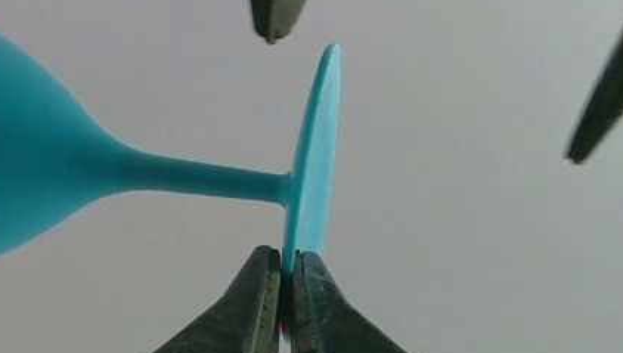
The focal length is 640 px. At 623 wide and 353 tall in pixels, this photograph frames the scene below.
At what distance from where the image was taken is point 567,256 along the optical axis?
81.8 centimetres

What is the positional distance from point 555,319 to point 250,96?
0.470m

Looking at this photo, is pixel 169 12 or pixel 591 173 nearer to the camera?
pixel 169 12

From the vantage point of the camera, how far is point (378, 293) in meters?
0.748

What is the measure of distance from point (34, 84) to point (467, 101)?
0.682 meters

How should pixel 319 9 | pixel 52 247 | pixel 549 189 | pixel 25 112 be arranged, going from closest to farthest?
pixel 25 112 < pixel 52 247 < pixel 319 9 < pixel 549 189

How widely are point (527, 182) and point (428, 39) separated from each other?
0.713 feet

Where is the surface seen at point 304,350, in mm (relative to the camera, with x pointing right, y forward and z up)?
(-1, 84, -23)

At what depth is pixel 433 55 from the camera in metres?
0.774

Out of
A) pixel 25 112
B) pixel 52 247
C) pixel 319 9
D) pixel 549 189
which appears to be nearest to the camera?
pixel 25 112

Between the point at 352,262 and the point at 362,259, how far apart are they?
13mm

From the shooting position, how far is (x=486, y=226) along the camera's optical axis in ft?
2.585

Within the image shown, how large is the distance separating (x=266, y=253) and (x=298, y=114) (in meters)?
0.622

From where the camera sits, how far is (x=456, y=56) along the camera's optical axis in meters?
0.783

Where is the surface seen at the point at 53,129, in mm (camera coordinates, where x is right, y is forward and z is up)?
(-63, 156, 12)

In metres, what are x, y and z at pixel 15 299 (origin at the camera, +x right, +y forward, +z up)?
(-0.309, 0.660, -0.128)

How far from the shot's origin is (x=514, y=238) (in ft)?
2.616

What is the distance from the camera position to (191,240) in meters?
0.717

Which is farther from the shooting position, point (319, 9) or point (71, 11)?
point (319, 9)

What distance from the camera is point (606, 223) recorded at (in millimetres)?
836

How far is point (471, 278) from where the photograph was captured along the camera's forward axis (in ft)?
2.559

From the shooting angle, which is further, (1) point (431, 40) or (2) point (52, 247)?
(1) point (431, 40)

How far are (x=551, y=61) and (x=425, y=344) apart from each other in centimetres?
38.8
